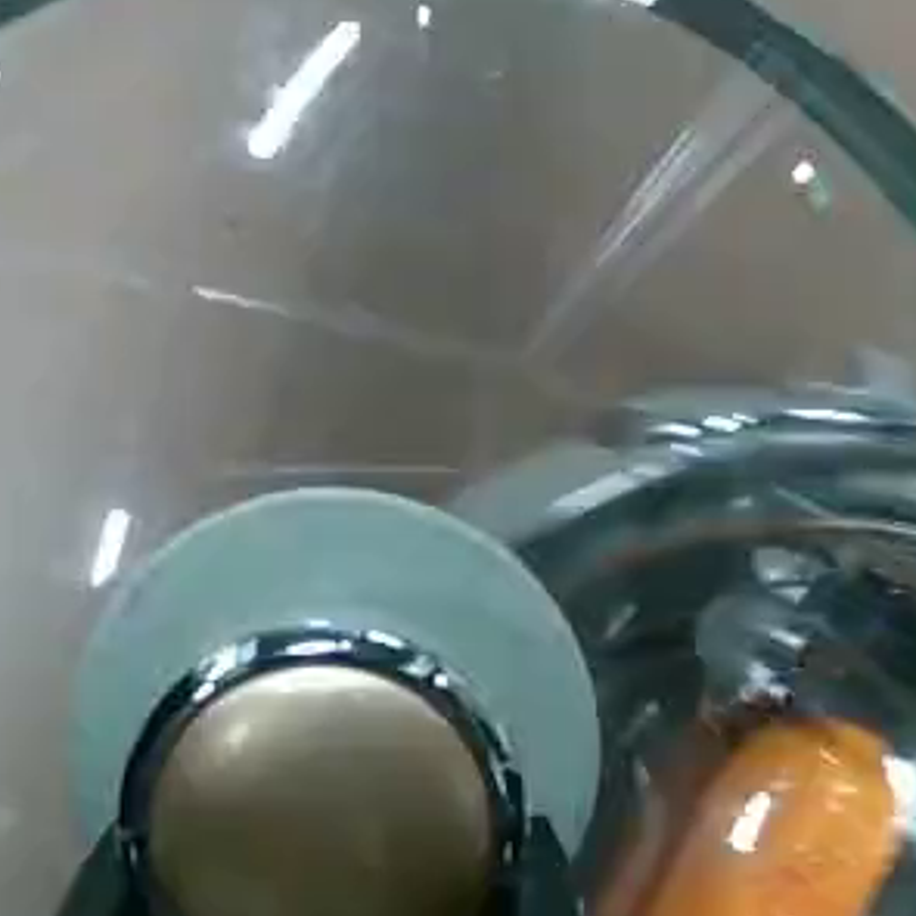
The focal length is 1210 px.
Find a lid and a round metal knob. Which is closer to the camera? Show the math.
Lid: at (243, 190), depth ≈ 36.0 cm
Round metal knob: at (318, 833), depth ≈ 13.1 cm
Depths: 13.1 < 36.0
Answer: round metal knob
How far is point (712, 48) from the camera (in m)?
0.190
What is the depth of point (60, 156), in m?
0.342
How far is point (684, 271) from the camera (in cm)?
36.5
